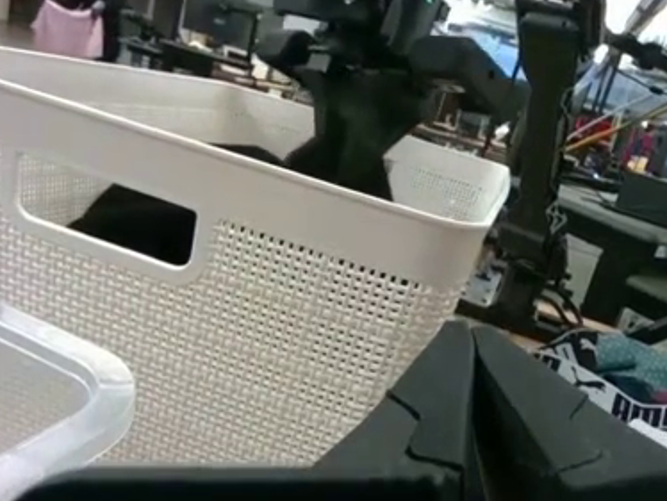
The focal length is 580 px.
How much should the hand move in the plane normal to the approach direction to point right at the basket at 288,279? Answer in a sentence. To line the gripper up with the basket at 288,279 in its own frame, it should move 0.06 m to the left and 0.03 m down.
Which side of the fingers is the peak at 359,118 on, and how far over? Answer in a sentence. The side-to-side move that centers the gripper on the peak at 359,118 is 0.05 m to the left.
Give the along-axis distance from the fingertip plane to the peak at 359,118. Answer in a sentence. Measured along the approach axis, the fingertips are short of the peak at 359,118 by 0.28 m.
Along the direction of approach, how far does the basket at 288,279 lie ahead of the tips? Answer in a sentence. Depth-wise, along the approach, the basket at 288,279 lies in front of the fingers by 0.10 m.
